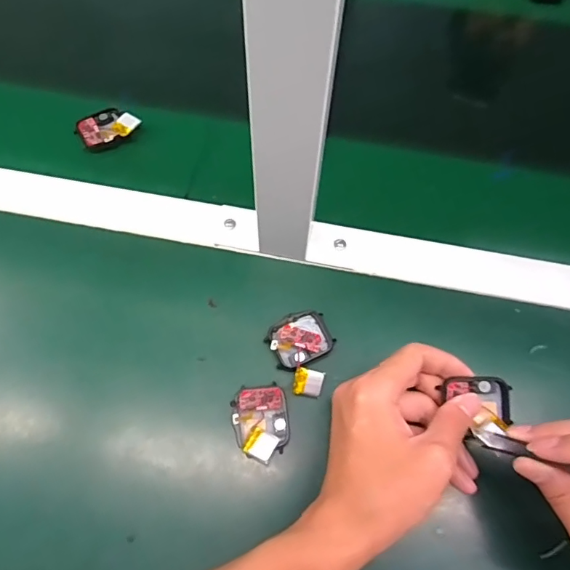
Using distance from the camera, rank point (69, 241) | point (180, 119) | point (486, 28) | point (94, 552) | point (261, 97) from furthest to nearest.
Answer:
point (486, 28), point (180, 119), point (69, 241), point (94, 552), point (261, 97)

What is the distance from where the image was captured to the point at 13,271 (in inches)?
16.16

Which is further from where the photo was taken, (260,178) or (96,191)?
(96,191)

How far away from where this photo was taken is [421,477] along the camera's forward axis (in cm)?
27.0

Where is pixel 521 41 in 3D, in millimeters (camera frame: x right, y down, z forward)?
(495, -510, 1015)

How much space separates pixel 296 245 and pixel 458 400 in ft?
0.531

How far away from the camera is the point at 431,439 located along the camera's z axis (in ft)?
0.933

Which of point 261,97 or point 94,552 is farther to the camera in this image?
point 94,552

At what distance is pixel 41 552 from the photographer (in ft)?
1.018

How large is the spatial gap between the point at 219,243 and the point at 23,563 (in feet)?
0.848

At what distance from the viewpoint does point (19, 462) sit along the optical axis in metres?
0.322

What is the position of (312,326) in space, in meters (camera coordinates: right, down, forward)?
(0.022, 0.032, 0.374)

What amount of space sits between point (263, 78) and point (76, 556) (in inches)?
12.28

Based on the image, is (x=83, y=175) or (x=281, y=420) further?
(x=83, y=175)

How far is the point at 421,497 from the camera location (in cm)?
26.7

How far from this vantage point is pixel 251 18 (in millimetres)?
209

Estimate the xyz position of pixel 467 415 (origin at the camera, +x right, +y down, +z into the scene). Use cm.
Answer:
(11.6, 8.3, 31.0)

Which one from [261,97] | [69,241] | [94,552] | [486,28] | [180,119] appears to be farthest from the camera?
[486,28]

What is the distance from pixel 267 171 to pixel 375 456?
181mm

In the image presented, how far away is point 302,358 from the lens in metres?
0.360

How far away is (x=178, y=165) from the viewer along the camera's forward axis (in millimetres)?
439

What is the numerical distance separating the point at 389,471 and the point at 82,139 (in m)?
0.384

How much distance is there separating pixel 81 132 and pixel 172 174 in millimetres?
96
